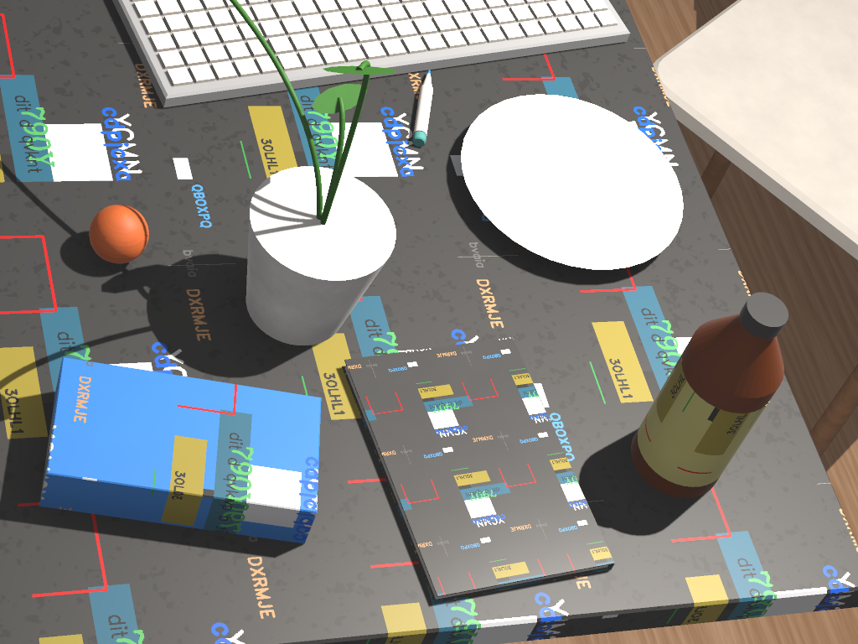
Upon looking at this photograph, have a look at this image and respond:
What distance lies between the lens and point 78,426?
1339mm

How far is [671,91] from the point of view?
2.354 meters

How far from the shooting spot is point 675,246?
1.646 meters

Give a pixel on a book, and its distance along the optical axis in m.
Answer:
(475, 469), 1.442 m

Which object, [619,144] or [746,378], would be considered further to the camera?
[619,144]

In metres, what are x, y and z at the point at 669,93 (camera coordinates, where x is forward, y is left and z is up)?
(2.354, -0.277, 0.264)

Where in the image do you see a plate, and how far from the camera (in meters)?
[571, 182], 1.654 meters

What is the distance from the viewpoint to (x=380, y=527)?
1.401 metres

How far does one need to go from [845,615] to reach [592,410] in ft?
3.719

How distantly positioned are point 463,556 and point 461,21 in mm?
528

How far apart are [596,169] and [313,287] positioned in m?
0.355

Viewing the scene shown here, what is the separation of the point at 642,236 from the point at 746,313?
26.8 centimetres

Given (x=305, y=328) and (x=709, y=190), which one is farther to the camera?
(x=709, y=190)

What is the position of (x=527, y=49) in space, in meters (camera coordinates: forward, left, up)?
(1.731, -0.084, 0.232)

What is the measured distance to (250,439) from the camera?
1.368 metres

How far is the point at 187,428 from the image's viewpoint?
136.1cm

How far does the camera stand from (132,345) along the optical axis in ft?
4.729

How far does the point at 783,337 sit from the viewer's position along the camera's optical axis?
280.5cm

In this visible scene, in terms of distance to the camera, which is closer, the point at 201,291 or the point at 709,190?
the point at 201,291
